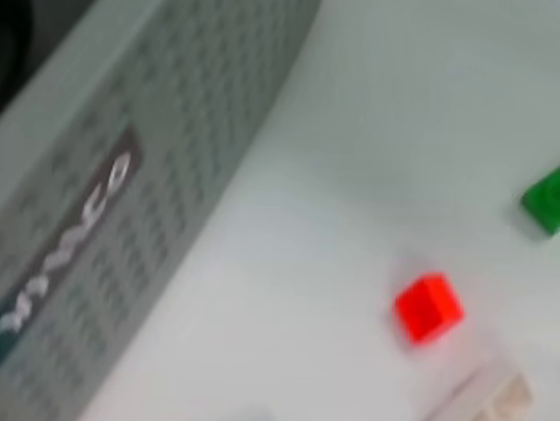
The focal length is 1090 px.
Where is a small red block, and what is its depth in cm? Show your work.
Pixel: (428, 307)
Edges: (402, 322), (454, 294)
Apparent size = √((454 − 402)² + (322 − 294)²) = 59 px
Actual size ≈ 1.8 cm
Distance from the camera = focal length × actual size ÷ apparent size = 1090 × 1.8 ÷ 59 = 33.3 cm
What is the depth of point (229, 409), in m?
0.317
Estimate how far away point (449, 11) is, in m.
0.391
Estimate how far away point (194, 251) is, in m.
0.341
